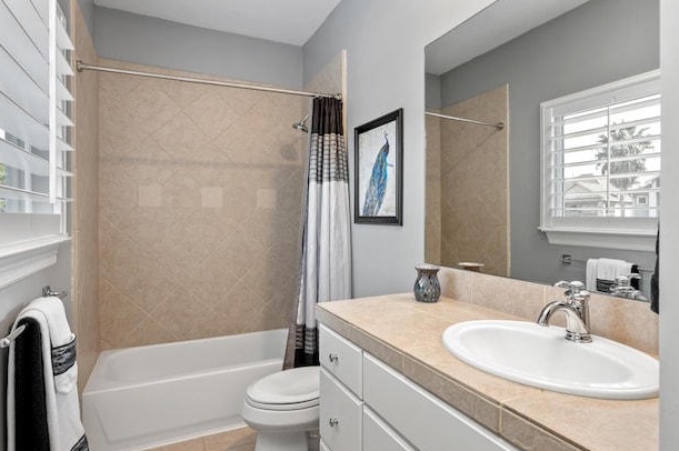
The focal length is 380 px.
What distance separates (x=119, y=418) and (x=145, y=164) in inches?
64.5

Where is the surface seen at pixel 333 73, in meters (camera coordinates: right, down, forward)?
(-0.04, -1.03, 2.59)

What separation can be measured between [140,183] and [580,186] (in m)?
2.65

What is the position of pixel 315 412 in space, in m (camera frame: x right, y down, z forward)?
(-0.11, 0.86, 1.73)

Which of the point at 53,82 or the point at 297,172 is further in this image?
the point at 297,172

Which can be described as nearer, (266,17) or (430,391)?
(430,391)

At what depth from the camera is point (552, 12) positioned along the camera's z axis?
1201 millimetres

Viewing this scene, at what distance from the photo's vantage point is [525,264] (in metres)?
1.29

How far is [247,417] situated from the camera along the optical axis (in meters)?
1.73

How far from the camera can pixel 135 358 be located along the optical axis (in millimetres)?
2592

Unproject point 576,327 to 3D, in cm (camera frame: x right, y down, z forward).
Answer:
(63, 27, 101)

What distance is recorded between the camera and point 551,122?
1222 millimetres

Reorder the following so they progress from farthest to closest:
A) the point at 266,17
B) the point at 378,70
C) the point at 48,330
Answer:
the point at 266,17 > the point at 378,70 > the point at 48,330

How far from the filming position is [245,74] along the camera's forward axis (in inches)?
119

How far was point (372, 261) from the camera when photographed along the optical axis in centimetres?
216

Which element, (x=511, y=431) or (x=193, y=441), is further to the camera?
(x=193, y=441)

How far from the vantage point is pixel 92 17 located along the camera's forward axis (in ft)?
8.10

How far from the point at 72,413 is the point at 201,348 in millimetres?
1667

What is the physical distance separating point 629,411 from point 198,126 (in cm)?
290

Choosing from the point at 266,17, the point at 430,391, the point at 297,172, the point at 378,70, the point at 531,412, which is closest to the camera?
the point at 531,412

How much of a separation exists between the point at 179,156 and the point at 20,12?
182 cm

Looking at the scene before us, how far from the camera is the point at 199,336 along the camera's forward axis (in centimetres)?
285

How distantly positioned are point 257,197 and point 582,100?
2.37 meters
